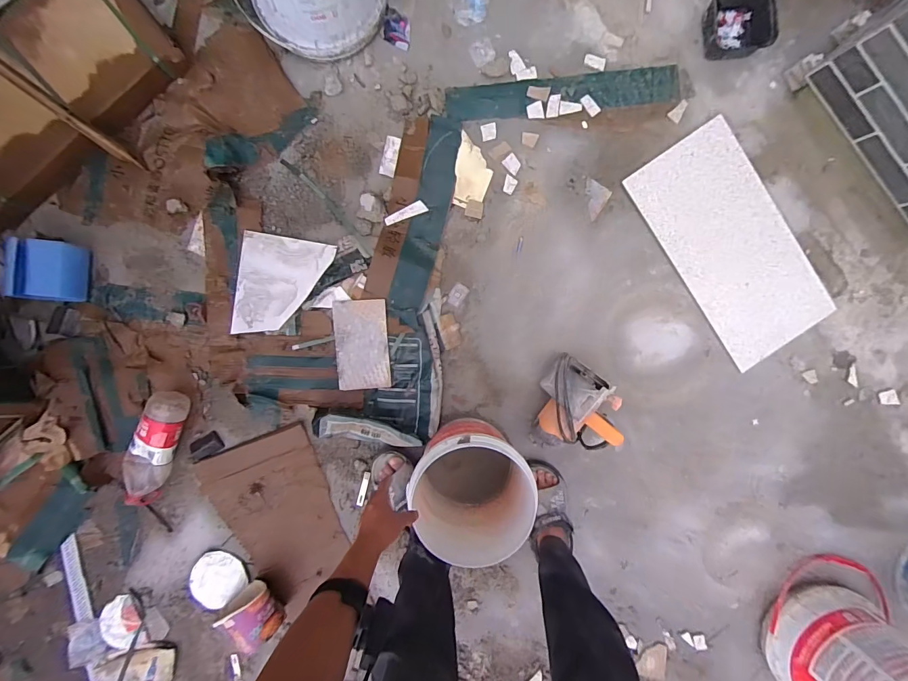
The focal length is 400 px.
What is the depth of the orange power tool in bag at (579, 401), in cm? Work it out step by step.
Edges: (567, 353), (567, 443)
Physical size ≈ 22.2 cm
Apparent size = 443 - 353 = 90 px
Depth = focal length · physical size / apparent size = 400 · 22.2 / 90 = 98.7 cm
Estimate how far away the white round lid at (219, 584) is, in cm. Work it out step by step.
Edges: (194, 601), (240, 557)
Physical size ≈ 17.1 cm
Apparent size = √((240 - 194)² + (601 - 557)²) = 64 px
Depth = focal length · physical size / apparent size = 400 · 17.1 / 64 = 106.9 cm
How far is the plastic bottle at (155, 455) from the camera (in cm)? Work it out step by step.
Edges: (170, 391), (134, 505)
Physical size ≈ 31.1 cm
Apparent size = √((170 - 134)² + (505 - 391)²) = 120 px
Depth = focal length · physical size / apparent size = 400 · 31.1 / 120 = 103.7 cm
